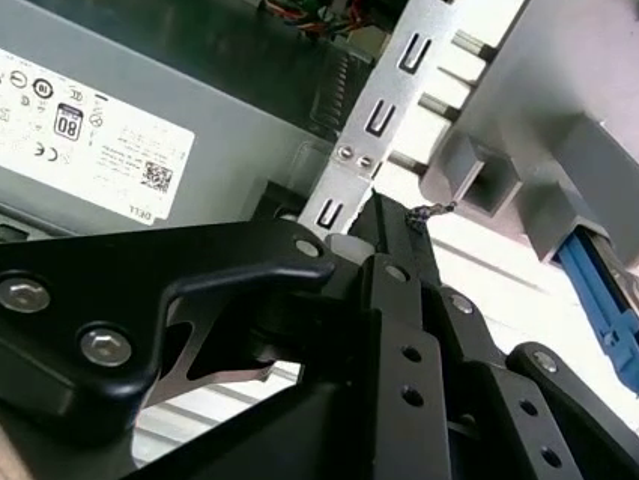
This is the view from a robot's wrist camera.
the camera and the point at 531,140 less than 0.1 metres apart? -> No.
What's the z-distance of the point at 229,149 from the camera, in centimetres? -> 21.2 centimetres.
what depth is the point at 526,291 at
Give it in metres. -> 0.416 metres.
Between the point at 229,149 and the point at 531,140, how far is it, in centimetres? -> 21.7 centimetres.
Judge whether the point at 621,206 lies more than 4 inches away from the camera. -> Yes.
